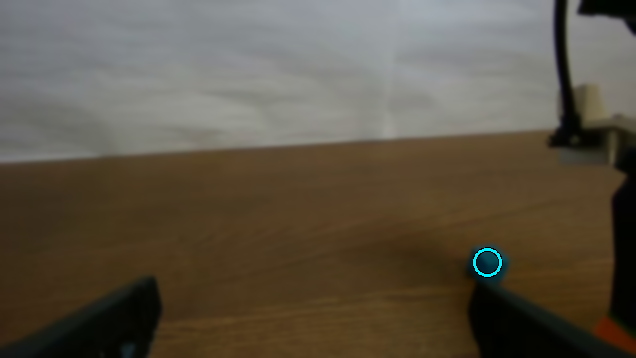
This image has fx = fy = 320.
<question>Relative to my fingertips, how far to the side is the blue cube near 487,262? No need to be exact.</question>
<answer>right: 17 cm</answer>
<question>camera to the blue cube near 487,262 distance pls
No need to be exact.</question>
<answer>approximately 32 cm</answer>
